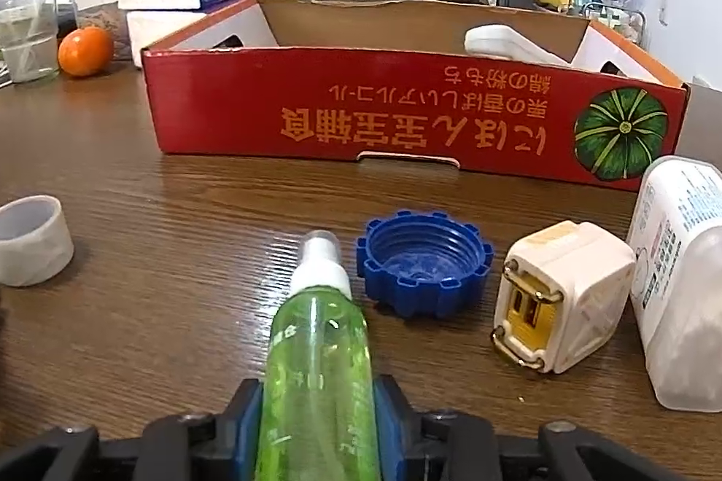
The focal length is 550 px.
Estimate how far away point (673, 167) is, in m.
0.178
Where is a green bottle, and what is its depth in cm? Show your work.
Location: (321, 395)
Edges: (262, 385), (373, 385)
Apparent size = 373 − 262 = 111 px
Real size ≈ 2.7 cm
Depth = focal length × real size ÷ apparent size = 550 × 2.7 ÷ 111 = 13.4 cm
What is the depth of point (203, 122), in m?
0.324
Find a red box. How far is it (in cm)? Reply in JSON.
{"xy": [413, 124], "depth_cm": 29.8}
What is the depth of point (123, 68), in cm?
55.9
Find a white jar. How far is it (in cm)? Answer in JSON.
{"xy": [708, 280], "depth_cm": 13.9}
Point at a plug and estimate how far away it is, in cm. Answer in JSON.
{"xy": [562, 303], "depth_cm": 16.1}
